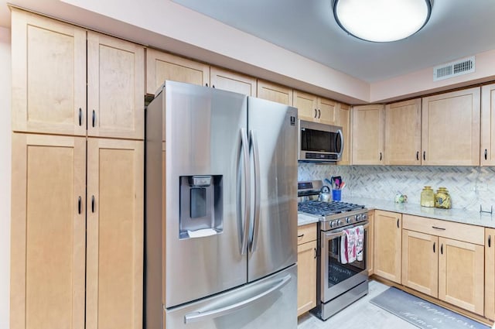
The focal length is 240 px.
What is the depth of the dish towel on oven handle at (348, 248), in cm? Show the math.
Endpoints: (349, 228), (348, 263)
Actual span ~ 34.8 cm
Span in the image = sqrt((349 - 348)**2 + (263 - 228)**2) = 35 px
Depth = focal length * actual span / span in the image = 240 * 34.8 / 35 = 238.6 cm
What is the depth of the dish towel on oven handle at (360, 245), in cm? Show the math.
Endpoints: (359, 225), (360, 261)
Actual span ~ 37.2 cm
Span in the image = sqrt((360 - 359)**2 + (261 - 225)**2) = 36 px
Depth = focal length * actual span / span in the image = 240 * 37.2 / 36 = 248.0 cm
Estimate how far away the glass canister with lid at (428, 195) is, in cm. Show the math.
Endpoints: (427, 185), (427, 207)
Actual span ~ 26.0 cm
Span in the image = 207 - 185 = 22 px
Depth = focal length * actual span / span in the image = 240 * 26.0 / 22 = 283.6 cm
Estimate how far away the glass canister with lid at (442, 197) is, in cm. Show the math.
Endpoints: (443, 187), (443, 208)
Actual span ~ 25.2 cm
Span in the image = 208 - 187 = 21 px
Depth = focal length * actual span / span in the image = 240 * 25.2 / 21 = 288.0 cm
